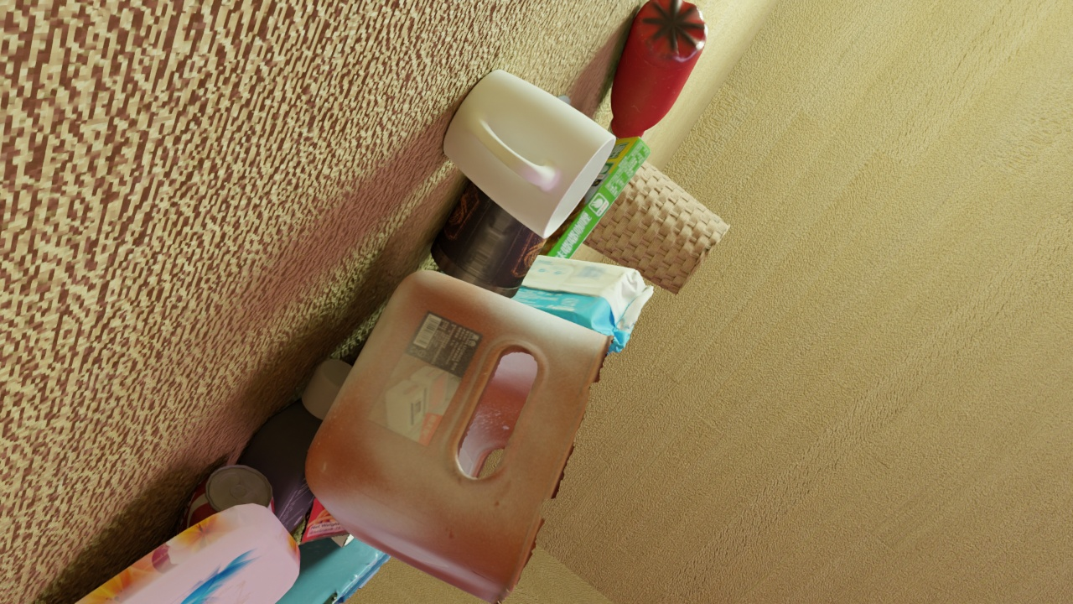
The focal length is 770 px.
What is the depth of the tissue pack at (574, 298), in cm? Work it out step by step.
Edge pixels: (533, 261), (637, 319)
Physical size ≈ 10.6 cm
Apparent size = √((637 - 533)² + (319 - 261)²) = 119 px
Distance from the camera = focal length · physical size / apparent size = 770 · 10.6 / 119 = 68.6 cm
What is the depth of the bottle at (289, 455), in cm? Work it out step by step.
Edge pixels: (336, 358), (287, 531)
Physical size ≈ 13.7 cm
Apparent size = √((336 - 287)² + (531 - 358)²) = 180 px
Distance from the camera = focal length · physical size / apparent size = 770 · 13.7 / 180 = 58.6 cm
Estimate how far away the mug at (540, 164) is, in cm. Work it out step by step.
Edge pixels: (460, 104), (586, 192)
Physical size ≈ 9.9 cm
Apparent size = √((586 - 460)² + (192 - 104)²) = 154 px
Distance from the camera = focal length · physical size / apparent size = 770 · 9.9 / 154 = 49.5 cm
